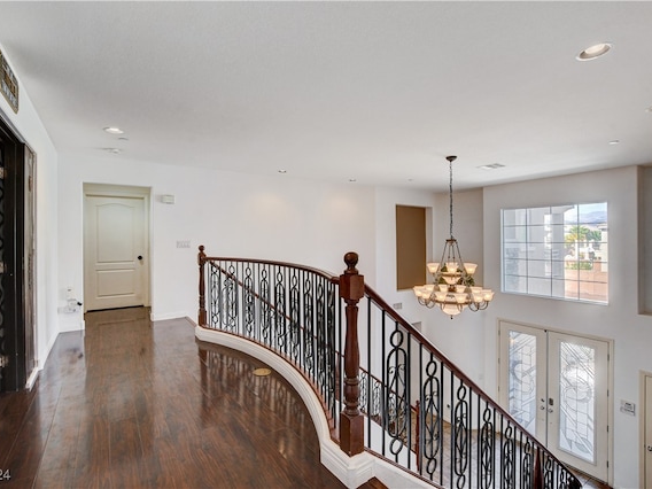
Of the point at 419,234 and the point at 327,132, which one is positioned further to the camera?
the point at 419,234

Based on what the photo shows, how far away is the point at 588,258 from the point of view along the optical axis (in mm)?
6139

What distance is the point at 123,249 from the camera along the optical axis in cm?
621

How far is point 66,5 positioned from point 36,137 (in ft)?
6.58

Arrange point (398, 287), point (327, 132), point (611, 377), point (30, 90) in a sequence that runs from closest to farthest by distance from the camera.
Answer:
point (30, 90) → point (327, 132) → point (611, 377) → point (398, 287)

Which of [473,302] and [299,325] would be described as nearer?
[299,325]

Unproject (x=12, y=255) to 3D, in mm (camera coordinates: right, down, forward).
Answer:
(-2462, 86, 2685)

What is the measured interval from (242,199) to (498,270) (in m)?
5.29

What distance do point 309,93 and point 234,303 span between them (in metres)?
2.69

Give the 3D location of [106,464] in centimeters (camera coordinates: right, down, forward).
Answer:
(-125, 124, 196)

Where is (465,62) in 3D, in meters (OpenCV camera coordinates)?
(0.92, -1.21, 2.38)

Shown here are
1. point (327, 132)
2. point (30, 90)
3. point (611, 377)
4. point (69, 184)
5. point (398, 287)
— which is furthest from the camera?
point (398, 287)

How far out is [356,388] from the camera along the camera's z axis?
6.82 feet

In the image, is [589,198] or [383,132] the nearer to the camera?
[383,132]

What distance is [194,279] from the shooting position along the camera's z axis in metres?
5.66

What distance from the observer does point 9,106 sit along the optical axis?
7.60 ft

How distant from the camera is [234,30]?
1.99 m

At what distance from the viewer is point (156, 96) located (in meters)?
2.89

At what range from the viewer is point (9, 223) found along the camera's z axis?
2.68m

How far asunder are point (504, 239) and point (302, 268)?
19.3ft

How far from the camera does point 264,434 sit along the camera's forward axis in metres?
2.32

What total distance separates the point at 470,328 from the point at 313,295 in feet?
19.6

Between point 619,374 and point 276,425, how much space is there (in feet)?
19.1
